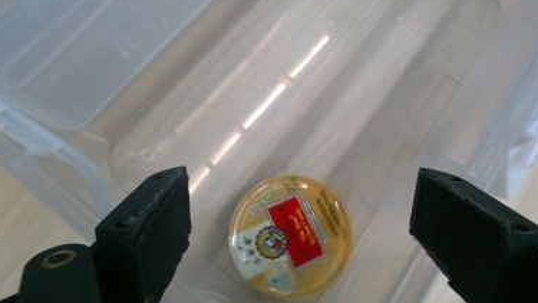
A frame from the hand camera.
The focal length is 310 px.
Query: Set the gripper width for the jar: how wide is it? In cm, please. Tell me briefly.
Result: I'd estimate 6.9 centimetres.
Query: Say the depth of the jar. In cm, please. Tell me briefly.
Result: 17.7 centimetres or so.
